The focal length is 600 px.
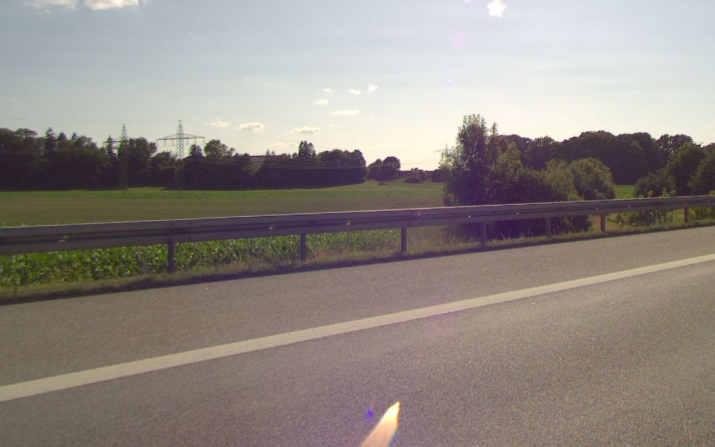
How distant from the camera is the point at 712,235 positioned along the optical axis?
40.4 feet

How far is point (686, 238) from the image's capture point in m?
11.8

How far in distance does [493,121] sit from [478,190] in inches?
207

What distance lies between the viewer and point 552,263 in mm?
8979

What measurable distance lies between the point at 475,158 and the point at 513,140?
604cm

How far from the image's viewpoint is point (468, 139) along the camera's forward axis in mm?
40895

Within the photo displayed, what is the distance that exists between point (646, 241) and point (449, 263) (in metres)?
4.89

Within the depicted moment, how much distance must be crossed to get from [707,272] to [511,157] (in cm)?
3509

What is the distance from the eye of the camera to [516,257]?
9.60m

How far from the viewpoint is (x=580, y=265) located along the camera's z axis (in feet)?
28.9

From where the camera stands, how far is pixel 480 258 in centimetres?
961

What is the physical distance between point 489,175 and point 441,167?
3.55m

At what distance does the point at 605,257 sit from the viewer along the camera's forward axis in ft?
31.0

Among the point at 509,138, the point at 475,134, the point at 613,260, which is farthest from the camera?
the point at 509,138

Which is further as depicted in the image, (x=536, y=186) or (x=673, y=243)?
(x=536, y=186)

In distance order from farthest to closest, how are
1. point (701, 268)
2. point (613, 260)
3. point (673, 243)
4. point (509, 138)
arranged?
point (509, 138) → point (673, 243) → point (613, 260) → point (701, 268)

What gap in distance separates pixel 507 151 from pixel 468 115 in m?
3.85

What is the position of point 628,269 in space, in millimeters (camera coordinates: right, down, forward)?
(4069, 675, 8679)

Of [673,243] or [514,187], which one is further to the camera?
[514,187]

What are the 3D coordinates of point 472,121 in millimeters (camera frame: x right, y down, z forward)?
(8182, -6868, 41199)

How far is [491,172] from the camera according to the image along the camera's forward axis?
147ft

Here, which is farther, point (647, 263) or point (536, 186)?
point (536, 186)

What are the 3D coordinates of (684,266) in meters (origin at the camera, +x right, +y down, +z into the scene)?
(5.00, 0.64, 8.74)
